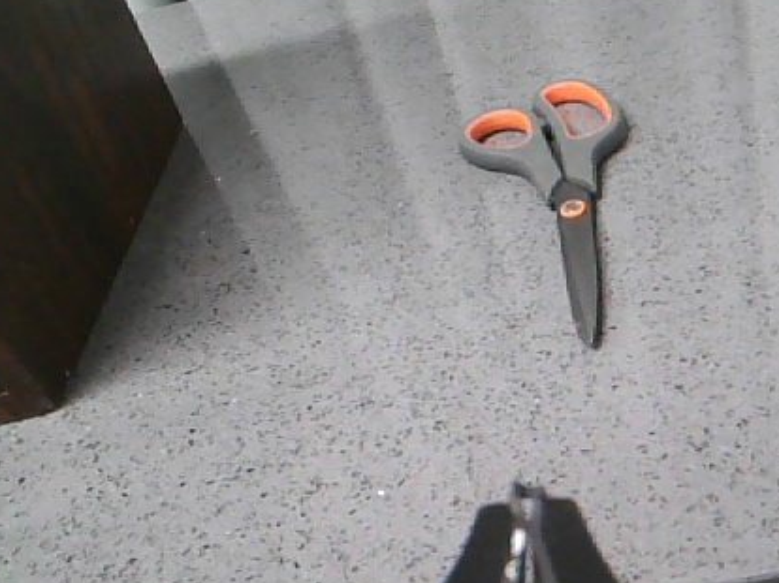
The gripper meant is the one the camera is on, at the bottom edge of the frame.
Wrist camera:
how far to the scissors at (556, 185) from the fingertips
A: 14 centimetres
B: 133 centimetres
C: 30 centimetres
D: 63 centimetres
C

